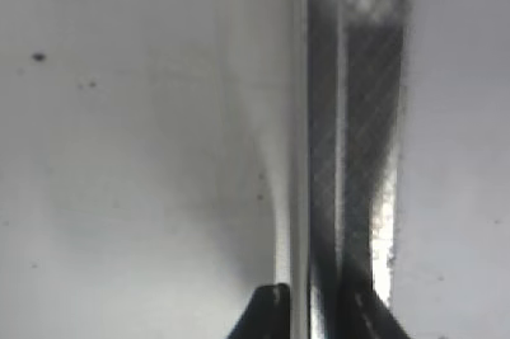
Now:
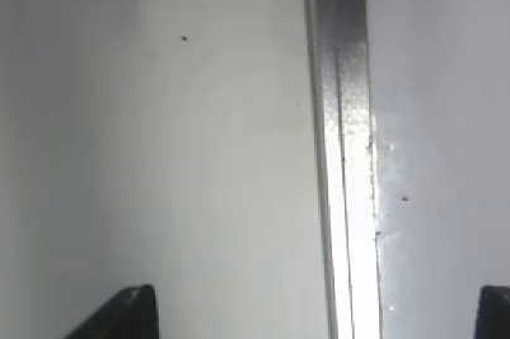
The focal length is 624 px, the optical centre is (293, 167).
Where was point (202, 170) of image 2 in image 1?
[106, 299]
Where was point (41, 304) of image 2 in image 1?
out of view
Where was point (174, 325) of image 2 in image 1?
out of view
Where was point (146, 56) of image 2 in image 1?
out of view
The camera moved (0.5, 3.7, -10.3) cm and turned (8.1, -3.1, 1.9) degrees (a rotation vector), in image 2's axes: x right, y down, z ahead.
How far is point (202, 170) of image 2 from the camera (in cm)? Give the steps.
In image 1: (106, 299)
Lens distortion: small
With the camera's turn undone = (106, 299) rotated by (-8.1, 3.1, -1.9) degrees = (141, 398)
Parallax in y = 398 - 170 = 228 px
Pixels from centre = 398 - 167 = 231 px
Depth = (focal length * move down - pixels from centre * move ahead) / parallax = (624 * 3.7 - 231 * (-10.3)) / 228 = (2308.8 - (-2379.3)) / 228 = 4688.1 / 228 = 20.6 cm
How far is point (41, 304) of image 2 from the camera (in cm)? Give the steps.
In image 1: out of view, so can't triangulate
Depth ≈ 21.5 cm
